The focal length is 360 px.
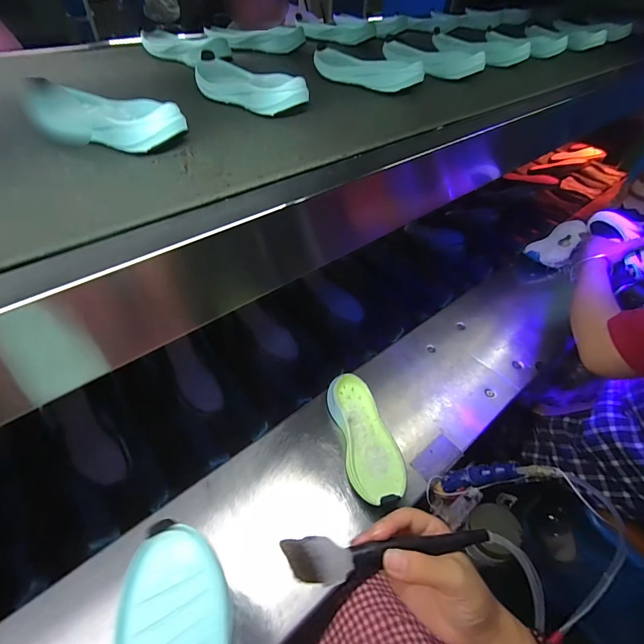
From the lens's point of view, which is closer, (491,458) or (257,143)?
(257,143)

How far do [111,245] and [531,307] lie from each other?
0.932 meters

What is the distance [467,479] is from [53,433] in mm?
658

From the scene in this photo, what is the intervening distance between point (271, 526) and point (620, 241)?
2.780ft

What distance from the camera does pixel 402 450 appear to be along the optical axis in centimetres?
61.8

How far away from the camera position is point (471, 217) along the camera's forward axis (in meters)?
1.236

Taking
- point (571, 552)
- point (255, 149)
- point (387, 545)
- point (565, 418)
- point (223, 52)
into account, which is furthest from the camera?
point (571, 552)

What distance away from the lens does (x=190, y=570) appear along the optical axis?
0.317 m

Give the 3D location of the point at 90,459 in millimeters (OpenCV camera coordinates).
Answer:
(-384, 228, 602)

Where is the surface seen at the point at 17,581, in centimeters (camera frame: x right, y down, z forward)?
(-43.7, 37.2, 52.2)

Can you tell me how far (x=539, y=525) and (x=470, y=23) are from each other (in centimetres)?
148.7

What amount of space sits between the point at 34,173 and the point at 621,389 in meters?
1.018

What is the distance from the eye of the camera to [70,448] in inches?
23.51

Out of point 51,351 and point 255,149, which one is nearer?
point 255,149

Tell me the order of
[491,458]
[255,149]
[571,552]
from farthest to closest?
[491,458], [571,552], [255,149]

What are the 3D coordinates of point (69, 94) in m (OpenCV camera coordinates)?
(-0.329, -0.296, 0.473)

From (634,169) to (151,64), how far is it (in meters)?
1.529

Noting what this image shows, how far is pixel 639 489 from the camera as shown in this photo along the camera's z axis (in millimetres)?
671

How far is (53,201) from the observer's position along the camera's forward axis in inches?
13.35

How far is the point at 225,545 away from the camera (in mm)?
514

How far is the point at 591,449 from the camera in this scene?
0.743 m

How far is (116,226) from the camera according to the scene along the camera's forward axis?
0.315 meters

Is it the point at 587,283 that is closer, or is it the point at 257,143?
the point at 257,143
